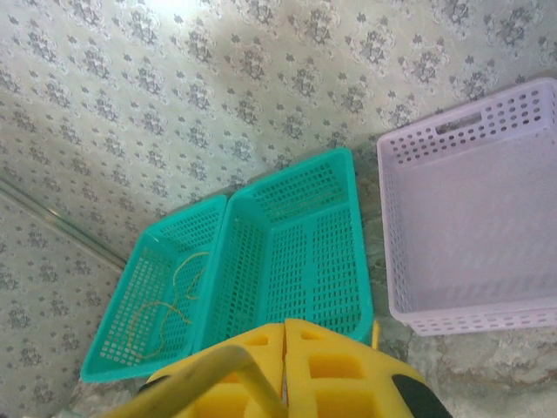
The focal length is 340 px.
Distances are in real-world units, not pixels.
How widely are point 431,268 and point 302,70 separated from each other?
354 mm

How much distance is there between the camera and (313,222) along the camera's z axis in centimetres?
66.3

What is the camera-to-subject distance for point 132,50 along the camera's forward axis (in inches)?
21.18

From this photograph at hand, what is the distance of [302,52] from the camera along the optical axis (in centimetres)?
51.2

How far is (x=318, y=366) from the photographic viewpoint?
0.237ft

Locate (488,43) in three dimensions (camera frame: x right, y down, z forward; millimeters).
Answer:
(296, -234, 476)

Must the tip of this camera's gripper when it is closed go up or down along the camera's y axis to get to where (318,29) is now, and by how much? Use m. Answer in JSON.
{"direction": "up", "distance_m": 0.295}

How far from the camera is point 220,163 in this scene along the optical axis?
2.264 ft

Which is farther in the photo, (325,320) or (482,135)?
(482,135)

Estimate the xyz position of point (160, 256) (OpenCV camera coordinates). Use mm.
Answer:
(-282, 111, 802)

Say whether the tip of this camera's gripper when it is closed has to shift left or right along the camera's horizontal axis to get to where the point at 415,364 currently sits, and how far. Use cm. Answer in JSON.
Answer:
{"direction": "right", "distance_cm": 16.5}

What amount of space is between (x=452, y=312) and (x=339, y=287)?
20.3cm

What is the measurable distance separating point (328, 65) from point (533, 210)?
1.158ft

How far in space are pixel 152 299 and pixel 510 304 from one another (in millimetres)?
657

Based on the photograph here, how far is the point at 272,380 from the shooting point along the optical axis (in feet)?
0.202

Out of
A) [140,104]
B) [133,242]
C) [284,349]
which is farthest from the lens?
[133,242]

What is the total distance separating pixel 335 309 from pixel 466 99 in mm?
391

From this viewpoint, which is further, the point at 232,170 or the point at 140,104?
the point at 232,170

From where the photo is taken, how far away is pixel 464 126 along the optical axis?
545mm

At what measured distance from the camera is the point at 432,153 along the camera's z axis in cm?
58.8

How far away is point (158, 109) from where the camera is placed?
0.612 m

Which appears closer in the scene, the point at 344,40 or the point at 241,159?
the point at 344,40

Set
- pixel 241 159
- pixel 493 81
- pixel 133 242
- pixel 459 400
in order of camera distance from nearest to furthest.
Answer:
pixel 459 400 → pixel 493 81 → pixel 241 159 → pixel 133 242

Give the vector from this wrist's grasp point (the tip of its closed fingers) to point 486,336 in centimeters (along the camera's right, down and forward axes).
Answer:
(23.8, 11.2, 29.6)

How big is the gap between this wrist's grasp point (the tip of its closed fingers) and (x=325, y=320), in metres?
0.444

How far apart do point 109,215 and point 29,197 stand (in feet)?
0.610

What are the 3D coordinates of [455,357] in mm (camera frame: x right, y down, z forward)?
(205, 172, 392)
